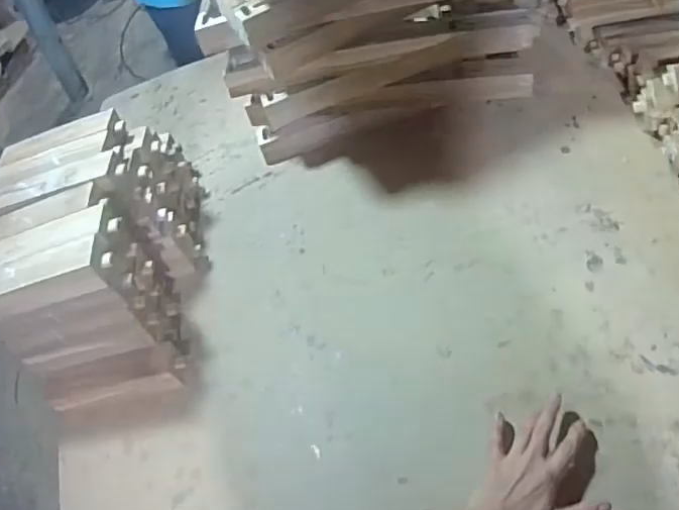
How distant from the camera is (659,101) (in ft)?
2.641

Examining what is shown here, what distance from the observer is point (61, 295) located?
27.16 inches

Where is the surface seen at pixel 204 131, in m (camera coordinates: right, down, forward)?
(-0.245, -0.216, 1.070)

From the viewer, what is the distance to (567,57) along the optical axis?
0.998m

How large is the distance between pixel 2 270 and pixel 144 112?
0.577m

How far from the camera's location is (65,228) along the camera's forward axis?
696mm

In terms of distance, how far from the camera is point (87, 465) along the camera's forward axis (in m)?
0.765

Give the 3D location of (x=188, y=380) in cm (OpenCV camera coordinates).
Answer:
(-20.4, 16.0, 79.6)

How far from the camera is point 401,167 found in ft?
3.010

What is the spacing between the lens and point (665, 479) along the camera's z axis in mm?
580

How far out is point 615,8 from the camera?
37.10 inches

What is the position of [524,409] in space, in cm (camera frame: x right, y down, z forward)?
(20.7, 17.6, 66.9)

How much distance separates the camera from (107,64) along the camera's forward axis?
274.8 centimetres
